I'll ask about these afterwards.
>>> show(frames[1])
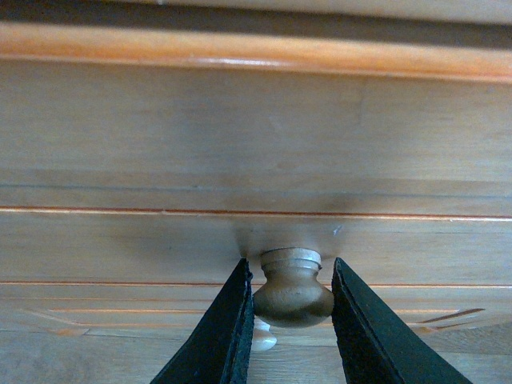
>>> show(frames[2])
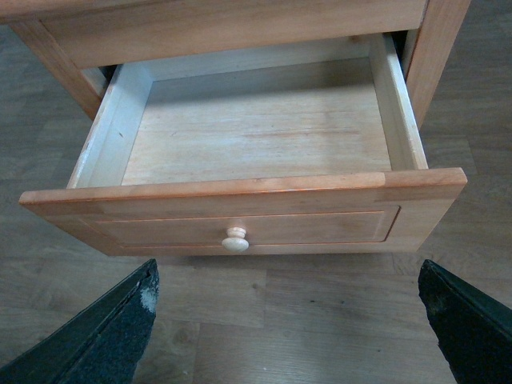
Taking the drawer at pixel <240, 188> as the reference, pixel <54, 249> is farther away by 49.2 centimeters.
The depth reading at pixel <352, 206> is 25.3 centimeters.
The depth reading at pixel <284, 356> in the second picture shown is 54.6 centimeters.
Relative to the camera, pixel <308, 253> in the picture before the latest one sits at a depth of 8.9 centimeters.
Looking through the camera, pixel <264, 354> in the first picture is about 38.6 centimeters away.
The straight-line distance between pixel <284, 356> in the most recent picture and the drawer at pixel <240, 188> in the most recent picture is 41.6 centimeters.
